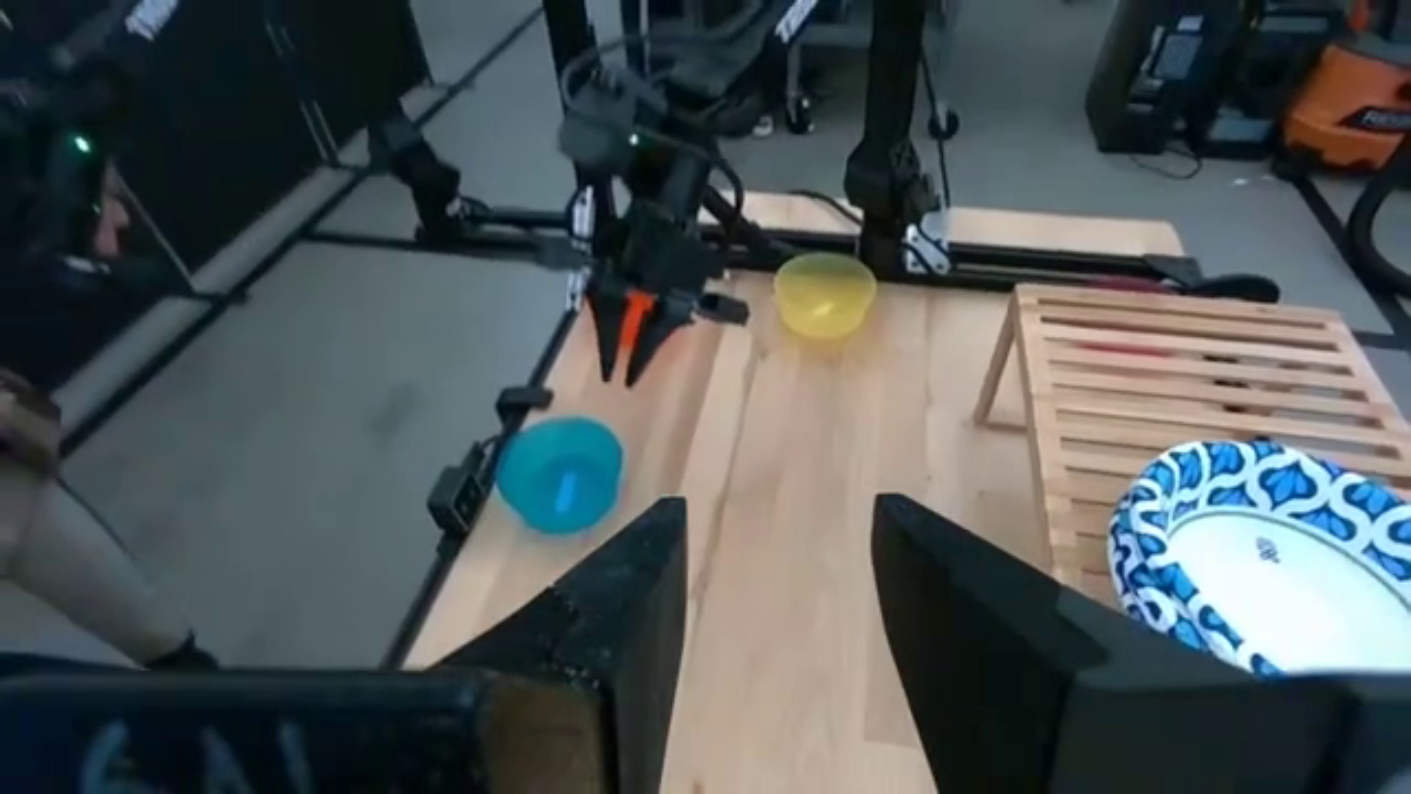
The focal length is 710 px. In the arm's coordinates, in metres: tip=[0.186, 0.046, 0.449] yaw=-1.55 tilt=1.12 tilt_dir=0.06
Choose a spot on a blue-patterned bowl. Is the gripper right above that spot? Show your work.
Blue-patterned bowl: pixel (1257, 537)
Going straight down, the gripper lands: below the image
Error right in the image ≈ 0.293 m
Error up in the image ≈ 0.165 m
Image right, in the arm's axes = (cos(yaw), sin(yaw)) = (cos(-1.55), sin(-1.55)) = (0.021, -1.000)
Image up, in the arm's axes = (-sin(yaw), cos(yaw)) = (1.000, 0.021)
Move = error right × image right + error up × image up = 0.293 × (0.021, -1.000) + 0.165 × (1.000, 0.021) = (0.171, -0.290) m
New position = tip + move = (0.186, 0.046) + (0.171, -0.290) = (0.357, -0.244) m
Distance to move = √(0.171² + (-0.290)²) = 0.337 m
Lined up (within 0.02 m)? 0.337 ≥ 0.02, so no
